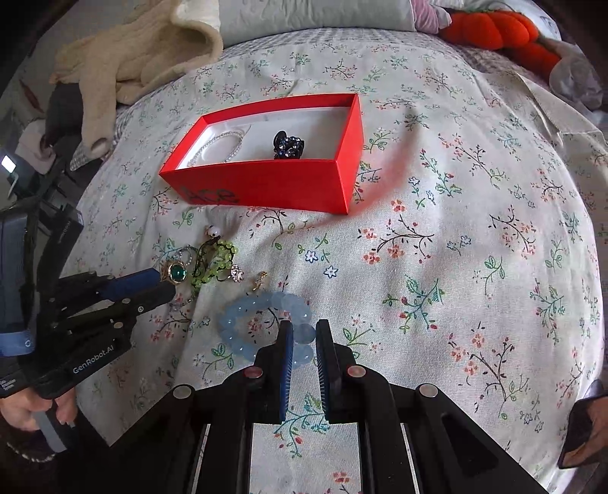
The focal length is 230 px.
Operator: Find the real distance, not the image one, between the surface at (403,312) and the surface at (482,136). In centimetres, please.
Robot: 23.0 cm.
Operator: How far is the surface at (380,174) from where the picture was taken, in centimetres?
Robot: 19.0 cm.
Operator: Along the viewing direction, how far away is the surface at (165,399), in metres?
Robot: 0.060 m.
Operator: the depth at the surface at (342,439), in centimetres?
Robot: 11.6 cm.
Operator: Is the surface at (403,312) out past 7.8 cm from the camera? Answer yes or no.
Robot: Yes.
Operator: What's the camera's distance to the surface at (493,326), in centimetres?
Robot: 12.4 cm.
